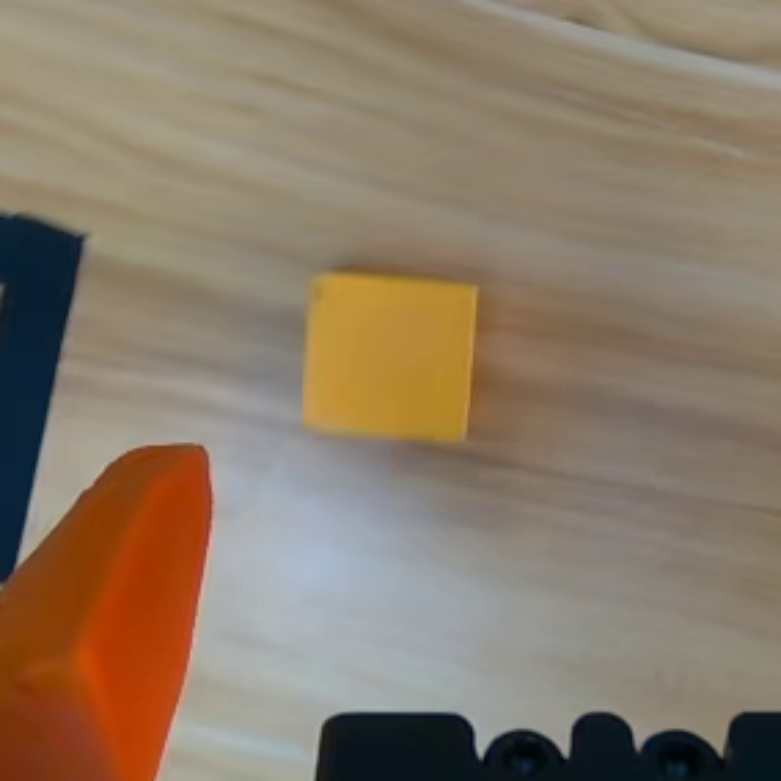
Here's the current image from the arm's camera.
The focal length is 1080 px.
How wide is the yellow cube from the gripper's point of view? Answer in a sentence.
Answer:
The breadth of the yellow cube is about 4.0 cm.
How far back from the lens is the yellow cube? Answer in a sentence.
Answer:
The yellow cube lies at roughly 26.1 cm from the camera.
